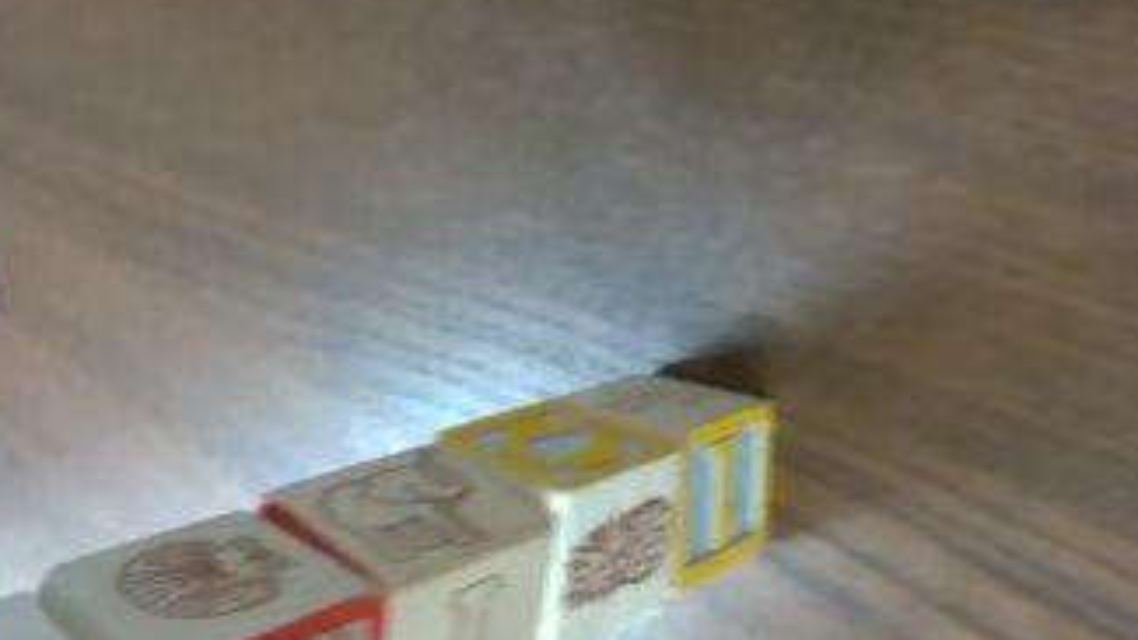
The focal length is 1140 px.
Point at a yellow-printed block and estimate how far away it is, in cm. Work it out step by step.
Location: (712, 421)
Edges: (653, 378), (758, 548)
Span in pixels = √((758 − 653)² + (548 − 378)²) = 200 px
Physical span ≈ 3.8 cm
Depth = focal length × physical span ÷ span in pixels = 1140 × 3.8 ÷ 200 = 21.7 cm
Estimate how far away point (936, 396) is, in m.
0.20
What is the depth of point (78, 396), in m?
0.39
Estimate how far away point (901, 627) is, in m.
0.21
